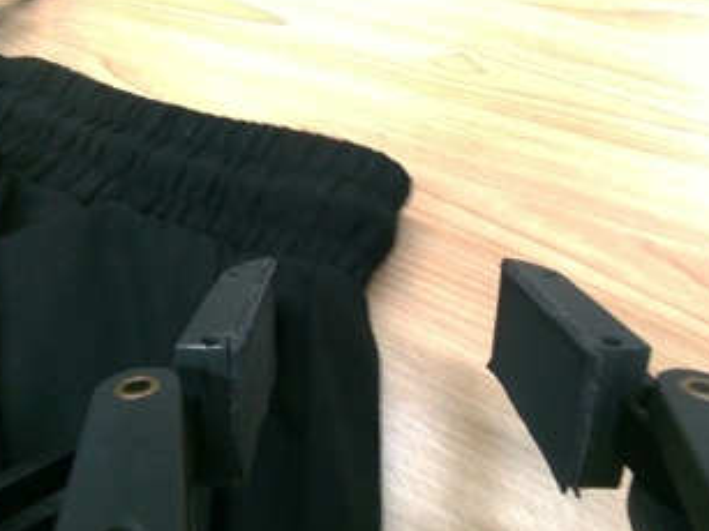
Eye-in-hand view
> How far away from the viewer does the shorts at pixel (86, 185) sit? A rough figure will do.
14 centimeters
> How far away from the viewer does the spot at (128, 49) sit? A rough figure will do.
19 centimeters
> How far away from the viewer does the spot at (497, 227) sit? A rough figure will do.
16 centimeters
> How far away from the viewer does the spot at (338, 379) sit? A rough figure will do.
11 centimeters
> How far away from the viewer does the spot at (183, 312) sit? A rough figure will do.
11 centimeters
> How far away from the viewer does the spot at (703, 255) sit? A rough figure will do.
15 centimeters
